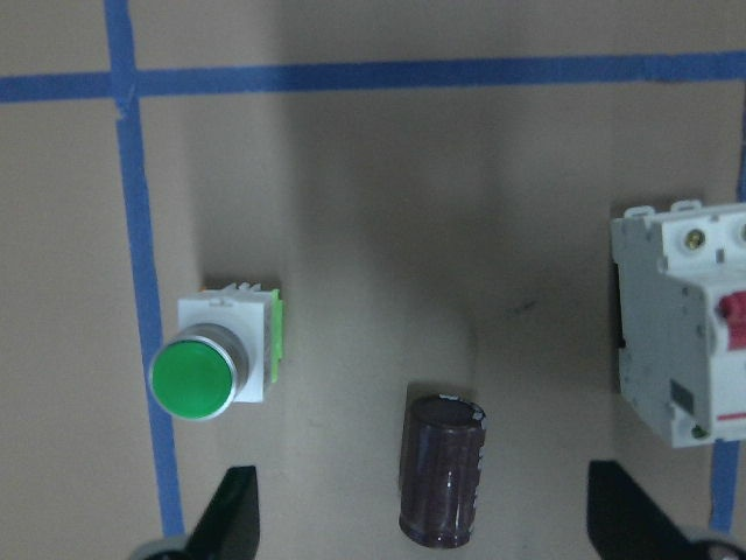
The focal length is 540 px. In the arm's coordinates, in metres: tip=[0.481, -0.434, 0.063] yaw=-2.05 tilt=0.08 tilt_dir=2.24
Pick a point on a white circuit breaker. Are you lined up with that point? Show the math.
White circuit breaker: at (680, 257)
Where the gripper would land: (412, 404)
Offset right in the image ≈ 0.083 m
Offset up in the image ≈ 0.062 m
Image right, in the arm's axes = (cos(yaw), sin(yaw)) = (cos(-2.05), sin(-2.05)) = (-0.461, -0.887)
Image up, in the arm's axes = (-sin(yaw), cos(yaw)) = (0.887, -0.461)
Move = offset right * image right + offset up * image up = 0.083 * (-0.461, -0.887) + 0.062 * (0.887, -0.461) = (0.017, -0.102) m
Target = tip + move = (0.481, -0.434) + (0.017, -0.102) = (0.498, -0.536) m
Distance to move = sqrt(0.017^2 + (-0.102)^2) = 0.103 m
Lined up (within 0.02 m)? 0.103 >= 0.02, so no
